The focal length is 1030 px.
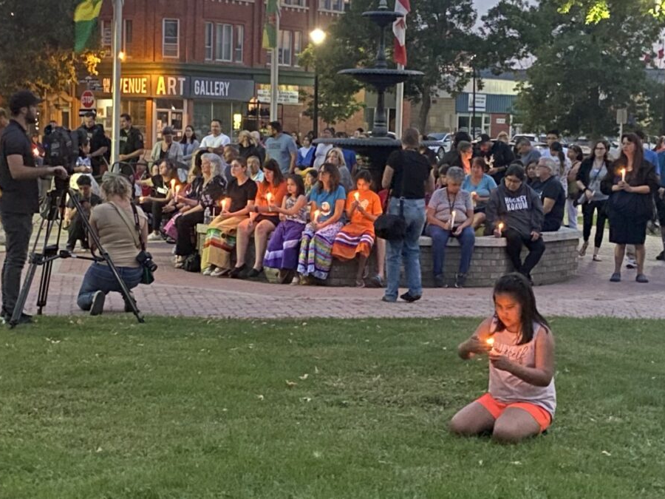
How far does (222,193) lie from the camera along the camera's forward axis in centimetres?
1480

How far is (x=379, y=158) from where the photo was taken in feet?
50.6

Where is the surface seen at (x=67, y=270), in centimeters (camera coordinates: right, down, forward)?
(-350, 27, 1361)

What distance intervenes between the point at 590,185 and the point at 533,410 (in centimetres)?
1199

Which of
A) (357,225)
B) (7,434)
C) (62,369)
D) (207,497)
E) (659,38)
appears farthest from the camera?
(659,38)

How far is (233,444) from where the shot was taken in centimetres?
570

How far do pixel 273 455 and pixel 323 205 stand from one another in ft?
25.0

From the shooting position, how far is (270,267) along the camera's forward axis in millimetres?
13217

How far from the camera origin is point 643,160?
45.9 ft

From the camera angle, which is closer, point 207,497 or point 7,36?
point 207,497

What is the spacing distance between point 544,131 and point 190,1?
2090cm

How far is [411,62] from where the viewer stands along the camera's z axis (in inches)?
1899

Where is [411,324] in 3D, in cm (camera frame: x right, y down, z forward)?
(75, 72, 985)

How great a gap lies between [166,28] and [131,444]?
174 feet

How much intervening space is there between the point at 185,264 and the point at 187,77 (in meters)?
43.5

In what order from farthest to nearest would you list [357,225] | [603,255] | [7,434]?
[603,255]
[357,225]
[7,434]

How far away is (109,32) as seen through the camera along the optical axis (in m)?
57.2

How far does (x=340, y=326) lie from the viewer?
31.5 feet

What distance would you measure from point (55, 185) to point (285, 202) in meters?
4.55

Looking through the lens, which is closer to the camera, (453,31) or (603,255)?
(603,255)

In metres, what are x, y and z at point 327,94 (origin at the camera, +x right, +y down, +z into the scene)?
(-0.25, -7.92, 53.10)

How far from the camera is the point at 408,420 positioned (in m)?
6.46

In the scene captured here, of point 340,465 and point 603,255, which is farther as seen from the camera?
point 603,255
